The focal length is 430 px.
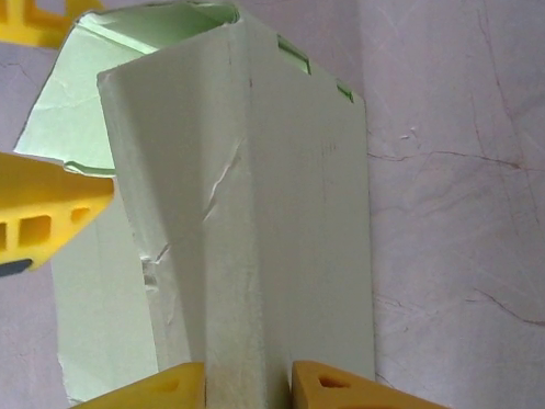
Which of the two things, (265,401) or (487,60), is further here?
(487,60)

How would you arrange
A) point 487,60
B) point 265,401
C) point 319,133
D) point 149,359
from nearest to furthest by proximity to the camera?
point 265,401
point 319,133
point 487,60
point 149,359

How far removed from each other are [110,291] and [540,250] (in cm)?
19.3

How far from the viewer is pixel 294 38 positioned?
0.588 ft

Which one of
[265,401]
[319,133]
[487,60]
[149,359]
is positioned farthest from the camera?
[149,359]

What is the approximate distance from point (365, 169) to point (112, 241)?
13.7cm

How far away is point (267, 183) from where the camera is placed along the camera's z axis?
0.278ft

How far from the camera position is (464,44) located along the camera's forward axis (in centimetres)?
15.5

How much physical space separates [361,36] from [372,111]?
2.9 cm

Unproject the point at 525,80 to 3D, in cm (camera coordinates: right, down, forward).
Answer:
(8.3, -4.0, 14.8)

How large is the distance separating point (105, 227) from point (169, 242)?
15.0 centimetres

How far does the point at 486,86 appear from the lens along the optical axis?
0.152 m

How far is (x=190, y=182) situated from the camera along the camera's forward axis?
0.086m

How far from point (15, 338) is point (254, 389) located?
0.250 meters

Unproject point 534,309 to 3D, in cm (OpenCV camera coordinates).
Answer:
(8.8, 3.6, 14.9)

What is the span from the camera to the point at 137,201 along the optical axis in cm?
9.4

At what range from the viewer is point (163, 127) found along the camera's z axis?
3.46 inches

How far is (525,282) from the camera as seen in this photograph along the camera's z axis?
0.150 m

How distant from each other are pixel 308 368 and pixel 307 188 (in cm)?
4.2

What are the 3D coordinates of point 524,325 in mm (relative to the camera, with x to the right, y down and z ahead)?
(86, 41, 150)

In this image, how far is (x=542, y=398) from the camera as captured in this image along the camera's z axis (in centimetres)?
14.9

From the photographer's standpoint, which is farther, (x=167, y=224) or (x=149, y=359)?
(x=149, y=359)

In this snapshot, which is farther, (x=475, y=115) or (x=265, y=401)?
(x=475, y=115)
